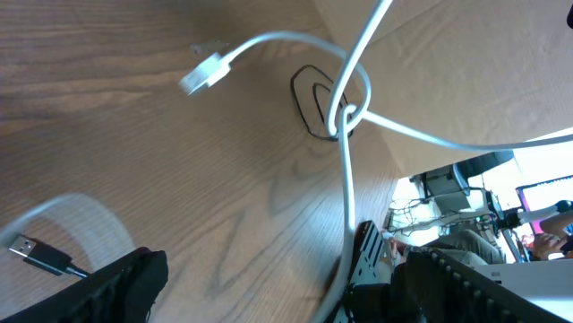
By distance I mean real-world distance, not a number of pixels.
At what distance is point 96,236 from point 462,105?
0.838 metres

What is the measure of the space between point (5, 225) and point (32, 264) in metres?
0.034

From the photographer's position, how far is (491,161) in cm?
326.7

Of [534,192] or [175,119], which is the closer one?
[175,119]

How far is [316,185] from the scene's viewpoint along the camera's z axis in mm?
539

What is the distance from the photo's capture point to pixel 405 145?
2.906 ft

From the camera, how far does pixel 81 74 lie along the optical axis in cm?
28.6

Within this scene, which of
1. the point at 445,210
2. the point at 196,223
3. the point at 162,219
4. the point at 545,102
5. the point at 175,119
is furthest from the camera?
the point at 445,210

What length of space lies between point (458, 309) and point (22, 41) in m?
0.366

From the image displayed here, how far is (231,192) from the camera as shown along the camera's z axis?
38.3 cm

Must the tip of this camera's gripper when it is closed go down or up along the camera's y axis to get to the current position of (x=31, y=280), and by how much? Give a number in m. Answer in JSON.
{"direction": "down", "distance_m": 0.054}

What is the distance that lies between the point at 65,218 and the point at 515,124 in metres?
0.911

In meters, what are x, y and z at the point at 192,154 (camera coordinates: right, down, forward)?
(-0.118, -0.009, 0.355)

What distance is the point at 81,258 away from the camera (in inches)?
9.43

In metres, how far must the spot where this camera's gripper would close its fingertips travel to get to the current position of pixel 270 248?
0.321

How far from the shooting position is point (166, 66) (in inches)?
14.47

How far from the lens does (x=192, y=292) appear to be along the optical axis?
0.301 m

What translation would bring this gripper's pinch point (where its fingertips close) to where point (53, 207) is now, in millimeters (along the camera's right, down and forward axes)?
(-192, 4, 141)

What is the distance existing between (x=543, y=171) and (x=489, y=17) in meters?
2.999

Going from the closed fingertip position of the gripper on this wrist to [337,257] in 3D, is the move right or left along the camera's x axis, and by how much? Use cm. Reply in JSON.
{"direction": "right", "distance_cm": 8.9}

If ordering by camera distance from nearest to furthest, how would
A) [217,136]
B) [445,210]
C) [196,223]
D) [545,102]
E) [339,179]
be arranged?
1. [196,223]
2. [217,136]
3. [339,179]
4. [545,102]
5. [445,210]

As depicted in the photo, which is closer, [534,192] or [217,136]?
[217,136]

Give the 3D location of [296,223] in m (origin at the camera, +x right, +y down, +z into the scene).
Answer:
(0.013, 0.097, 0.462)

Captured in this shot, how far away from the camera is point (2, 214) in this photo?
0.213 m

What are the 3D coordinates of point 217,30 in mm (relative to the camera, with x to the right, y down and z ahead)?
(-115, -210, 465)

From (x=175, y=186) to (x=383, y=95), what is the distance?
2.286 feet

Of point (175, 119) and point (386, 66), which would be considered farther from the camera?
point (386, 66)
